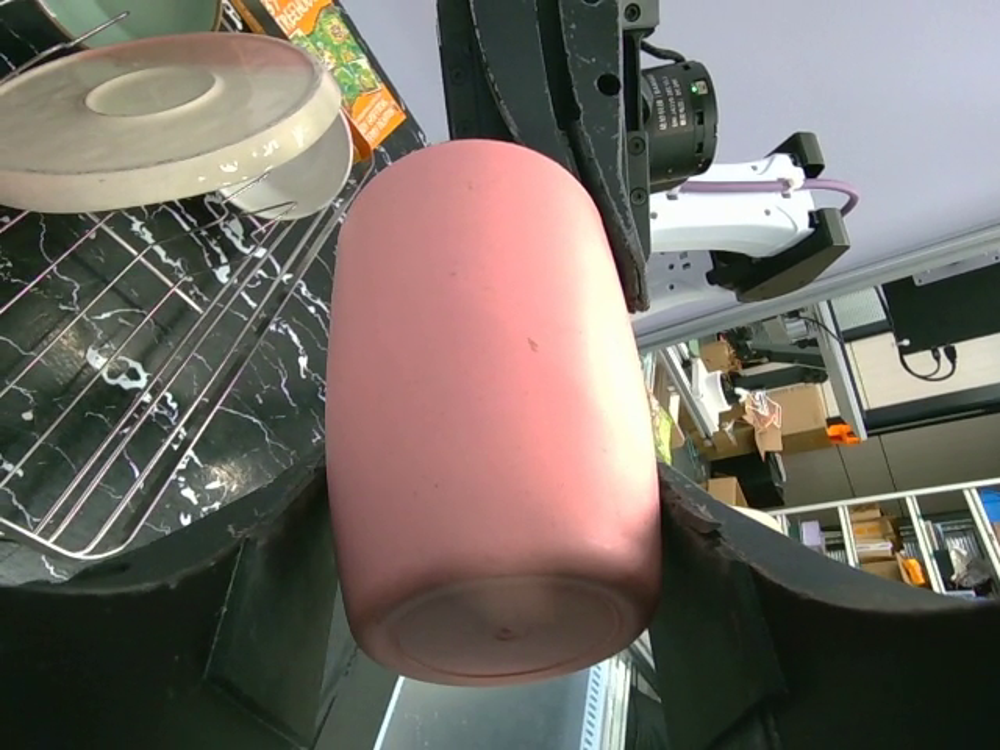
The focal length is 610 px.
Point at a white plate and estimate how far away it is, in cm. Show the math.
Pixel: (305, 172)
Edge pixels: (251, 213), (351, 149)
Apparent size = sqrt((351 - 251)**2 + (213 - 149)**2) = 119 px
Real size ~ 9.8 cm
Distance from the camera = focal length * real size / apparent size = 610 * 9.8 / 119 = 50.2 cm
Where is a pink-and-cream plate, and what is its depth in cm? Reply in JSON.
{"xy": [164, 108], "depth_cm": 33.3}
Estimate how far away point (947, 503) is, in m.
3.692
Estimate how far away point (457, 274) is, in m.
0.117
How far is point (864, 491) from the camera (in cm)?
389.1
